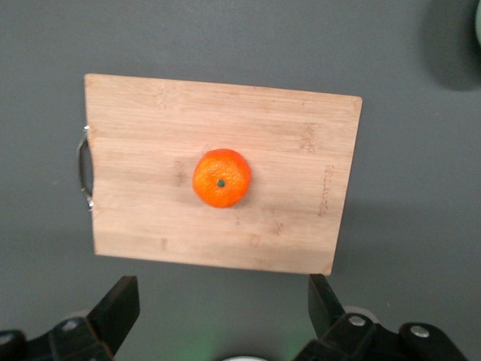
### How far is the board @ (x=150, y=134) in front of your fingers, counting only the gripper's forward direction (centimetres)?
20.3 centimetres.

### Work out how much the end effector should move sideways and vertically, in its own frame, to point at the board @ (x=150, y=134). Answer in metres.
Left 0.103 metres and up 0.105 metres.

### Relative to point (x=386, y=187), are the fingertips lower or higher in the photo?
Lower.

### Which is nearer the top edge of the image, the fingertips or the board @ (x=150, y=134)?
The board @ (x=150, y=134).

